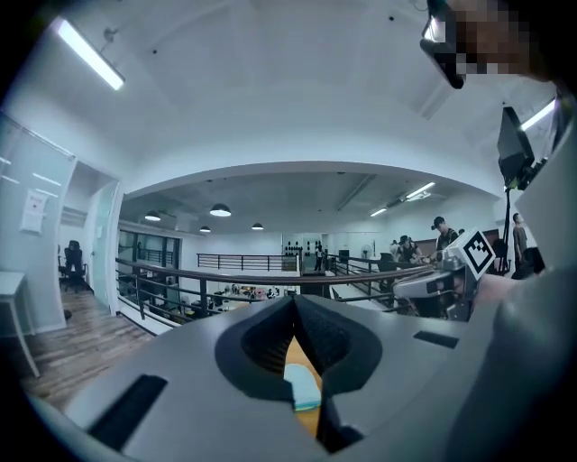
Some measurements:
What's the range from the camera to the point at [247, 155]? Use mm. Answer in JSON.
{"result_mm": 1368}
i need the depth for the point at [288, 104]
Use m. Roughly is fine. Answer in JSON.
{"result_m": 1.45}
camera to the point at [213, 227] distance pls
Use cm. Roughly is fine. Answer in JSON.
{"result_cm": 691}
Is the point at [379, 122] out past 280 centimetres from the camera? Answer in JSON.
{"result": false}
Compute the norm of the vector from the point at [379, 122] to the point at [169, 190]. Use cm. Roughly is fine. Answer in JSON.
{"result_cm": 627}
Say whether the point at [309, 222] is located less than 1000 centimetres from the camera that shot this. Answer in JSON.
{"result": true}
